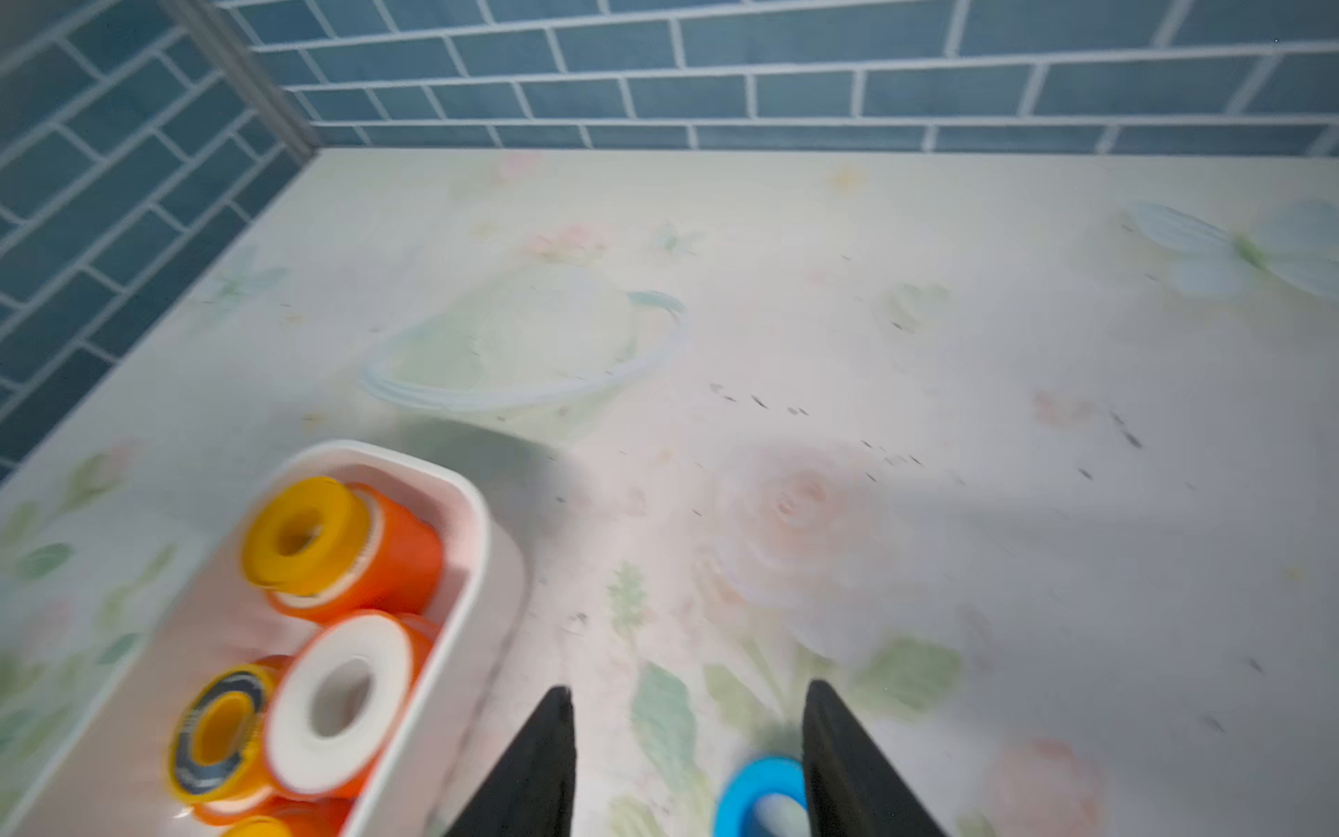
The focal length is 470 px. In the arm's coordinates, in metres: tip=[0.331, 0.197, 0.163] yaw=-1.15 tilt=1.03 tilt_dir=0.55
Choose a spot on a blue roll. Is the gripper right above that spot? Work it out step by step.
Blue roll: pixel (757, 789)
Where the gripper would land: (746, 729)
Gap right in the image: about 0.005 m
Gap up in the image: about -0.021 m
Image right, in the arm's axes = (cos(yaw), sin(yaw)) = (cos(-1.15), sin(-1.15)) = (0.408, -0.913)
Image up, in the arm's axes = (-sin(yaw), cos(yaw)) = (0.913, 0.408)
Move = gap right * image right + gap up * image up = 0.005 * (0.408, -0.913) + (-0.021) * (0.913, 0.408) = (-0.017, -0.013) m
Goal = tip + move = (0.331, 0.197) + (-0.017, -0.013) = (0.314, 0.184) m
Length of the move = sqrt((-0.017)^2 + (-0.013)^2) = 0.021 m
Lined up (within 0.02 m)? 0.021 >= 0.02, so no
